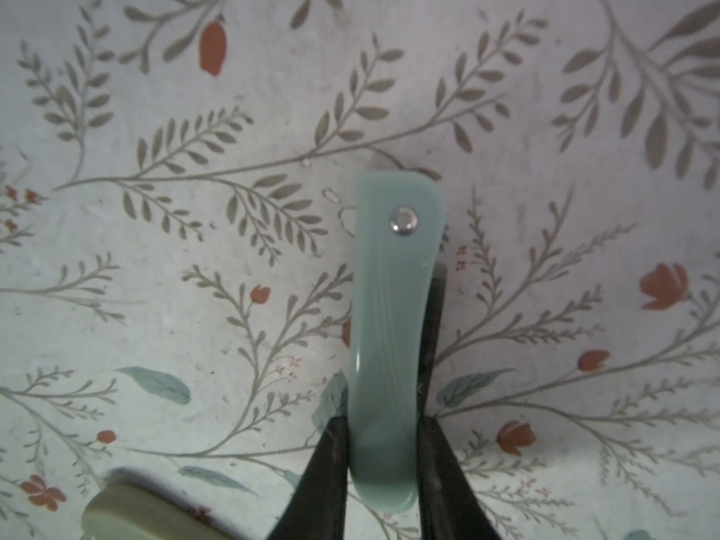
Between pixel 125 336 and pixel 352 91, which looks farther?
pixel 125 336

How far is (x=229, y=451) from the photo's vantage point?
0.12m

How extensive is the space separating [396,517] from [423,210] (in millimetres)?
103

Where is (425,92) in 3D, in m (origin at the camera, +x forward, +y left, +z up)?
(0.072, -0.016, 0.040)

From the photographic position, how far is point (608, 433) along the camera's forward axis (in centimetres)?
8.7

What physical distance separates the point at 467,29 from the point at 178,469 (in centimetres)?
16.3

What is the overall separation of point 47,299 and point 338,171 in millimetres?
108

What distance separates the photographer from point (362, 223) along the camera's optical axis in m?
0.08

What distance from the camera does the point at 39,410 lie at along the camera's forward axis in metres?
0.12

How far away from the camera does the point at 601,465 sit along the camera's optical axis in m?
0.09

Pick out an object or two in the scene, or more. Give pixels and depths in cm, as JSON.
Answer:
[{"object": "mint-teal fruit knife", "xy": [393, 303], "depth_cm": 8.1}]

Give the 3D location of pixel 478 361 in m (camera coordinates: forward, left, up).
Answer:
(0.088, -0.035, -0.025)

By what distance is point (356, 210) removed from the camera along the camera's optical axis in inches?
3.19

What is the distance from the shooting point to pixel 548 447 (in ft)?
0.30

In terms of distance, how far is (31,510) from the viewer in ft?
0.47

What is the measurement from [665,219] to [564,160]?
2.9 centimetres

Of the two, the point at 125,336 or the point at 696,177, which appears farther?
the point at 125,336
